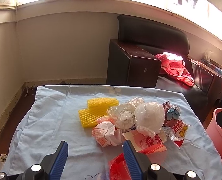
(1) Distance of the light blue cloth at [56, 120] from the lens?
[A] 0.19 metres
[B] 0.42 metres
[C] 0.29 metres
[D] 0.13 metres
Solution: [C]
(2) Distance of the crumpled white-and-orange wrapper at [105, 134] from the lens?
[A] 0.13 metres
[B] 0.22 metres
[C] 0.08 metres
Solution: [B]
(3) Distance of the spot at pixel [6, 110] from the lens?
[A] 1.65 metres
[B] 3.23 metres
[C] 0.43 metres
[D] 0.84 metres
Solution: [D]
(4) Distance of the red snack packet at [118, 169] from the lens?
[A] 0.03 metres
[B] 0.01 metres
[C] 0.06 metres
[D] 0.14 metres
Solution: [D]
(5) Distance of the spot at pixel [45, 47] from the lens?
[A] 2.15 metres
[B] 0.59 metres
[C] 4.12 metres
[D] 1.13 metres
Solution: [D]
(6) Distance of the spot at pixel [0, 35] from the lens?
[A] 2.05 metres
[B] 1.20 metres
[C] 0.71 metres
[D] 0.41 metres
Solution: [C]
